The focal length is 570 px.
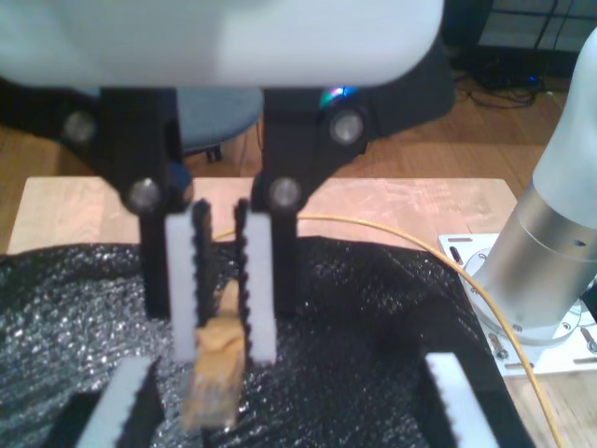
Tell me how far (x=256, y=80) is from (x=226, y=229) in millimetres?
525

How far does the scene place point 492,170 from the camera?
77.46 inches

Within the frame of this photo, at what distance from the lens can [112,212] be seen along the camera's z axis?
0.628 metres

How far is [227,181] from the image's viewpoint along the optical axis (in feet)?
2.227

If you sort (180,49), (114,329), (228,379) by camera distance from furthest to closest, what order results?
(114,329)
(228,379)
(180,49)

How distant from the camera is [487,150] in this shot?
6.704 feet

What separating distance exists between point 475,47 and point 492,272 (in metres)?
1.887

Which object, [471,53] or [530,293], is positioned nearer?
[530,293]

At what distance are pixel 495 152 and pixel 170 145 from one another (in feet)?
6.776

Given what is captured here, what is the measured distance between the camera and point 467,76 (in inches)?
92.38

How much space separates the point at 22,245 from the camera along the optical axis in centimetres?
58.1

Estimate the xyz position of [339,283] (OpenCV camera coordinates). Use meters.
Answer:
(0.035, 0.049, 0.506)

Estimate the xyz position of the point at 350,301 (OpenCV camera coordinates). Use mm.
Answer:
(44, 63, 493)

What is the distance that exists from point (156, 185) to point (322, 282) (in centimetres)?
38.5

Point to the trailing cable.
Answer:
(485, 299)

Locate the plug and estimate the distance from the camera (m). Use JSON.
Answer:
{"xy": [216, 374], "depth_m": 0.121}

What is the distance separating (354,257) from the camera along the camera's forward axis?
52.9 centimetres

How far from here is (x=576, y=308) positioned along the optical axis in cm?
60.3

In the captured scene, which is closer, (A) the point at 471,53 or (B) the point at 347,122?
(B) the point at 347,122
